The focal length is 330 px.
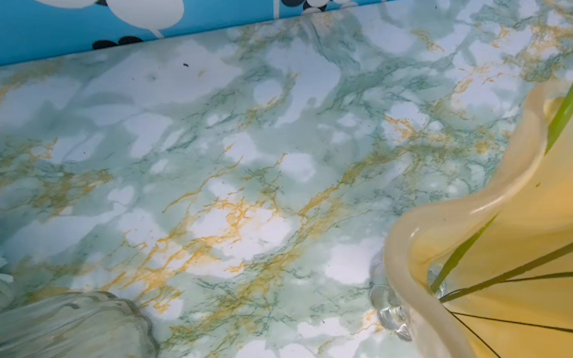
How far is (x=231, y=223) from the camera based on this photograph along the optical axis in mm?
321

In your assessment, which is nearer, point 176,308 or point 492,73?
point 176,308

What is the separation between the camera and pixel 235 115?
0.347 meters

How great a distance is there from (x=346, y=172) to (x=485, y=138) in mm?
159

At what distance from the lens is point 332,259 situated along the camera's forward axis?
0.307 meters

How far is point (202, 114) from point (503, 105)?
0.316 m

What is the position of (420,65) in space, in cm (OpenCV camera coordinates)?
(14.8, -11.7, 35.2)

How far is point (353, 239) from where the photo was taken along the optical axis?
31.0 cm

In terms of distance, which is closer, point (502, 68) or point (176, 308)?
point (176, 308)

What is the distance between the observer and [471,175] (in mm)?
318

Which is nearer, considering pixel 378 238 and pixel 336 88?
pixel 378 238

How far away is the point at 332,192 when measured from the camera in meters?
0.323

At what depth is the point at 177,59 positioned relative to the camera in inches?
14.33

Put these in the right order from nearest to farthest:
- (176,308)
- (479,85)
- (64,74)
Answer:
(176,308), (479,85), (64,74)

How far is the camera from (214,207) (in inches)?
12.82

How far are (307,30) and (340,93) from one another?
73 millimetres

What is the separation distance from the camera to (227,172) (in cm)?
33.3

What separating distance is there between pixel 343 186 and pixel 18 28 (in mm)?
291

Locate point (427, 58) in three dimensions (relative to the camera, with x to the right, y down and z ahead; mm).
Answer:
(157, -125, 354)

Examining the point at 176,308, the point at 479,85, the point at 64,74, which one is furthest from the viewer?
the point at 64,74

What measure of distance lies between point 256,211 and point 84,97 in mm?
179

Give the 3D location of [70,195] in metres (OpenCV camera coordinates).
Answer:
(-0.175, 0.015, 0.336)

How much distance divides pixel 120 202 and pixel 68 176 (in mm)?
46
